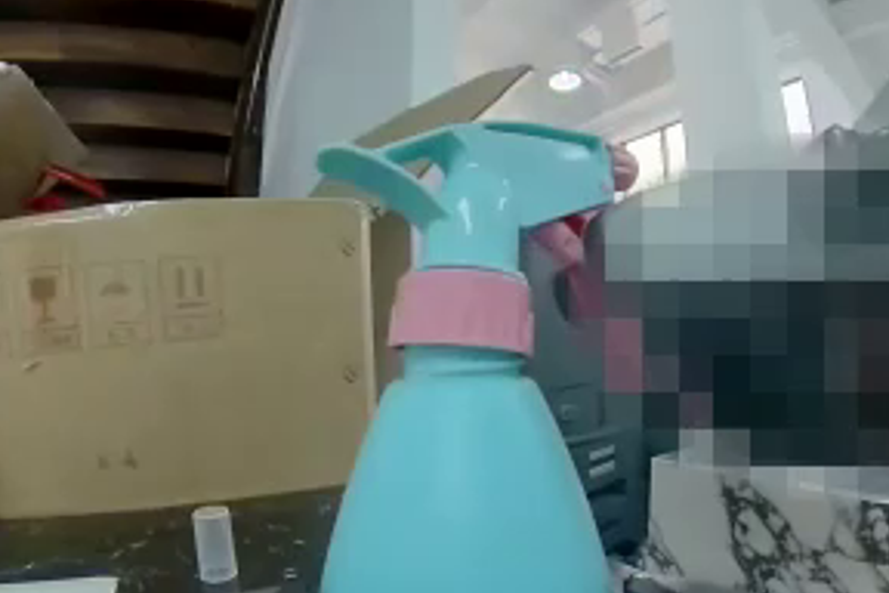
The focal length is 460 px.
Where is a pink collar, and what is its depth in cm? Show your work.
Location: (461, 307)
Endpoints: (394, 308), (532, 314)
Size in pixels = sqrt((532 - 394)^2 + (314 - 308)^2) = 138 px
Real size: about 2.6 cm
Depth = focal length * real size / size in pixels = 460 * 2.6 / 138 = 8.7 cm
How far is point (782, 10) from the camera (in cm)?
131.4
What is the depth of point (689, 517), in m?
0.662
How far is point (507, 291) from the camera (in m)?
0.084
